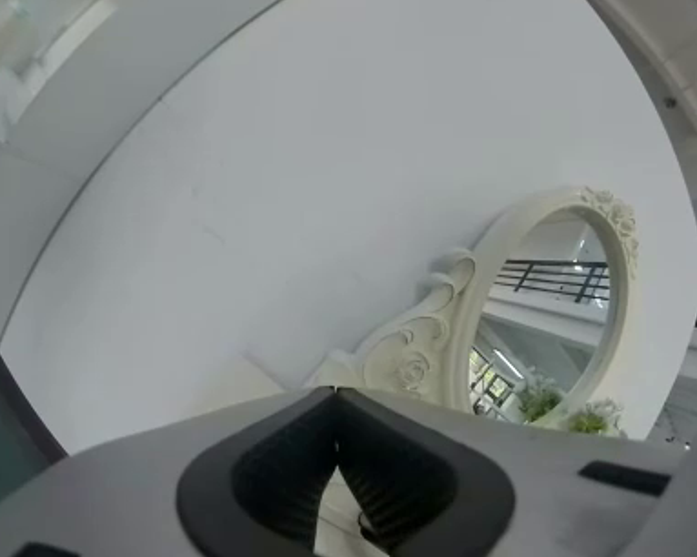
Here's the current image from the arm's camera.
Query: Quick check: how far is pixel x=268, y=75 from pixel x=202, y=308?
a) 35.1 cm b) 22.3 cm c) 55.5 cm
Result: c
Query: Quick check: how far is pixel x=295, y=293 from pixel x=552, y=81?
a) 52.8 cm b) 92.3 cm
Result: b
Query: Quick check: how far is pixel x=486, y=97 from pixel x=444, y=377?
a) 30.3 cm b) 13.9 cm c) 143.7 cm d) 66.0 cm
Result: d
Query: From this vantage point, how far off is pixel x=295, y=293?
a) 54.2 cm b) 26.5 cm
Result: a
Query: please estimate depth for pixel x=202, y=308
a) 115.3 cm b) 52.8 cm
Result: b
